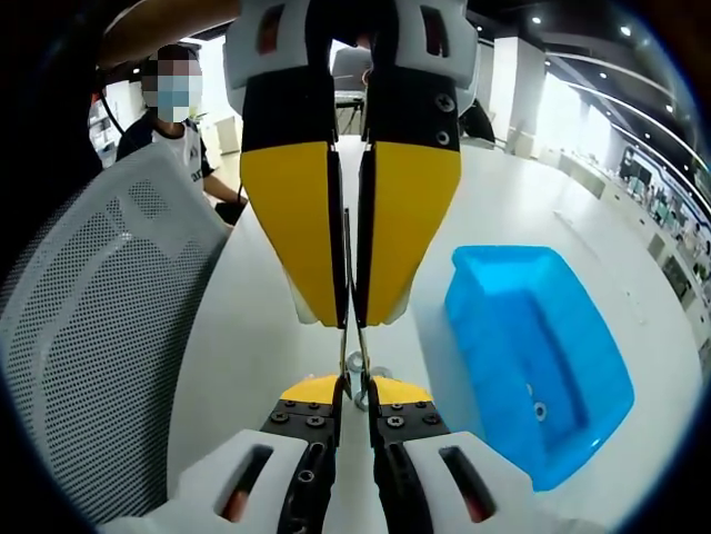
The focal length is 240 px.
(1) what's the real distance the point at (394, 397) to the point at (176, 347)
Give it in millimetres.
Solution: 198 mm
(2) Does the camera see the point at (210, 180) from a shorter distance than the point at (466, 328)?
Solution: no
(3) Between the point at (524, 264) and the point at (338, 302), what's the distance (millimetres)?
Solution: 187 mm
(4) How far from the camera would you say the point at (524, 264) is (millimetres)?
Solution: 169 mm
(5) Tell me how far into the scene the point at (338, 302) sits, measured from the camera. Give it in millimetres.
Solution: 60 mm
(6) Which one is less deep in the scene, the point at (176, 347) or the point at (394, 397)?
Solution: the point at (394, 397)
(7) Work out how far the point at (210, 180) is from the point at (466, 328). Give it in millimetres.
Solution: 885 mm
